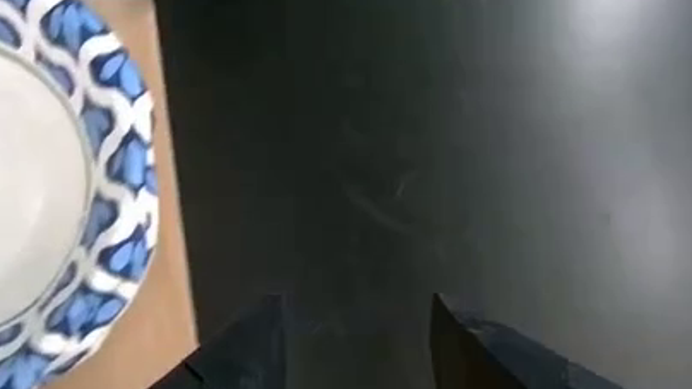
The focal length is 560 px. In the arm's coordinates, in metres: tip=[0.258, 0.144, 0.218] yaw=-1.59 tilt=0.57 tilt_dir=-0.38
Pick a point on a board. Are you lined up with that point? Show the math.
Board: at (155, 300)
Spot straight below the gripper: (253, 323)
Error right in the picture ≈ -0.053 m
Error up in the picture ≈ 0.011 m
Picture right, in the arm's axes = (cos(yaw), sin(yaw)) = (cos(-1.59), sin(-1.59)) = (-0.019, -1.000)
Picture up, in the arm's axes = (-sin(yaw), cos(yaw)) = (1.000, -0.019)
Move = error right * picture right + error up * picture up = -0.053 * (-0.019, -1.000) + 0.011 * (1.000, -0.019) = (0.012, 0.053) m
New position = tip + move = (0.258, 0.144) + (0.012, 0.053) = (0.270, 0.197) m
Distance to move = sqrt(0.012^2 + 0.053^2) = 0.054 m
Lined up (within 0.02 m)? 0.054 >= 0.02, so no
